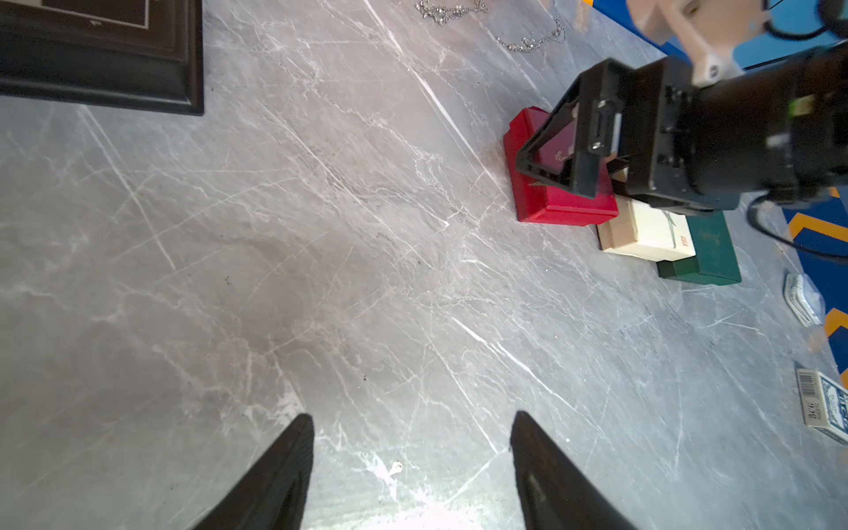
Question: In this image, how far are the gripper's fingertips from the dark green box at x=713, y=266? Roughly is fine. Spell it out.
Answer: Fourteen inches.

